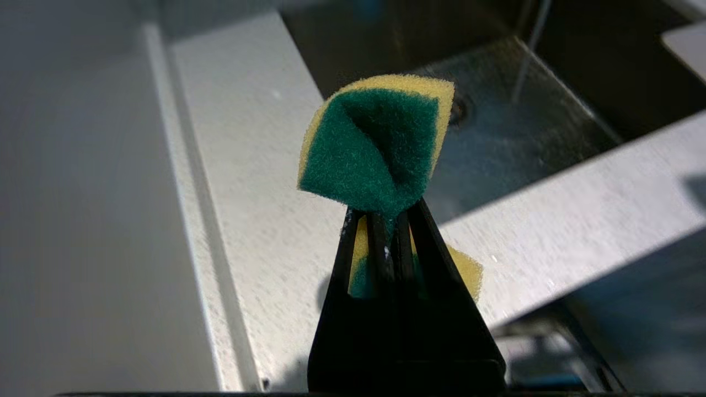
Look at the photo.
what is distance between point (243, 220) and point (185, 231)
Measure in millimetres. roughly 63mm
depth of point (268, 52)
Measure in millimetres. roughly 466mm
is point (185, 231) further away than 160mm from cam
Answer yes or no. yes
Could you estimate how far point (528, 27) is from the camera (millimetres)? roughly 723mm
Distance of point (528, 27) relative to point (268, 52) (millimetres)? roughly 557mm
